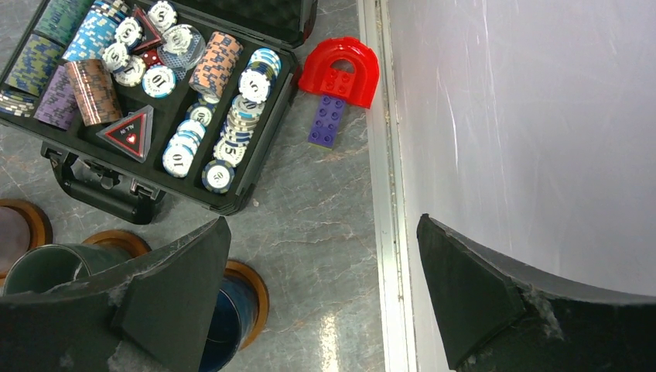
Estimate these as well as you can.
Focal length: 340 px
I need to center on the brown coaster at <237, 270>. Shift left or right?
Looks like left.
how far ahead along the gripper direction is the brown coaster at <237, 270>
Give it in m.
The brown coaster at <237, 270>: 0.096 m.
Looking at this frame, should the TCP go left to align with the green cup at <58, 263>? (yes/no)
Yes
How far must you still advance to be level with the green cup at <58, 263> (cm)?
8.4 cm forward.
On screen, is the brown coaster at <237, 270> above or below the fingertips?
The brown coaster at <237, 270> appears below the fingertips in the 2D image.
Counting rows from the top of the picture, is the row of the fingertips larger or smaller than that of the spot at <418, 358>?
The row number is smaller for the fingertips.
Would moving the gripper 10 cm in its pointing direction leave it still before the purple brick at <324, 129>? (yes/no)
Yes
